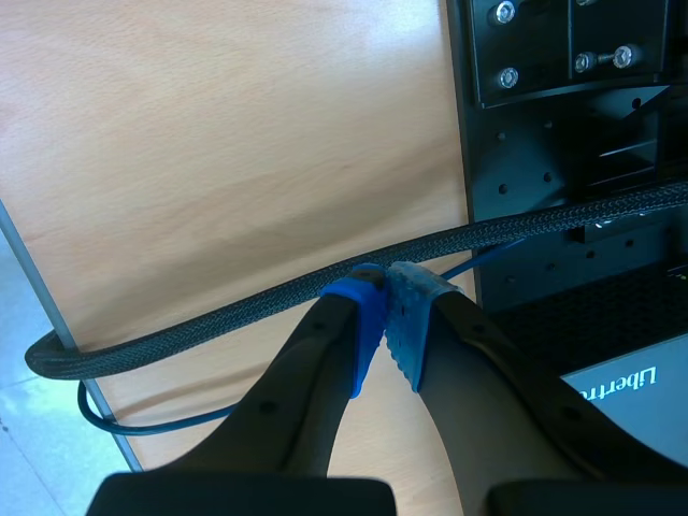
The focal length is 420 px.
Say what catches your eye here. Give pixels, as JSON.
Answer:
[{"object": "braided black cable", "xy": [215, 323]}]

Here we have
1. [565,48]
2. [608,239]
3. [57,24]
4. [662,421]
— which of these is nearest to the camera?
[57,24]

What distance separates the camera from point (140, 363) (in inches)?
8.67

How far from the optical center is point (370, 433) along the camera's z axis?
0.995 feet

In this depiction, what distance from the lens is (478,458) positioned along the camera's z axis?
0.273 ft

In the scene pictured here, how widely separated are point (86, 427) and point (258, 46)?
24.7 centimetres

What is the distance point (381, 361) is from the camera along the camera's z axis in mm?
281

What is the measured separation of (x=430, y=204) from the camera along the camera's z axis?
0.248 m

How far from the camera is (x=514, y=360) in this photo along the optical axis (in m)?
0.078

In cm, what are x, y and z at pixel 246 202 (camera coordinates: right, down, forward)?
(-5.4, -3.4, 22.6)

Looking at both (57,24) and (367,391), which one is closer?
(57,24)

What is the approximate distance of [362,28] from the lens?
0.209m

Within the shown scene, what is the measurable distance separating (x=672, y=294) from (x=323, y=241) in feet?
0.718

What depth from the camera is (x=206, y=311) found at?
241 millimetres

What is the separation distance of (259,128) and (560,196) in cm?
18.4

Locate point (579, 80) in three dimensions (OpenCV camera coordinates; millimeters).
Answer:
(116, -94, 210)

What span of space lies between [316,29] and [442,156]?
0.094 metres
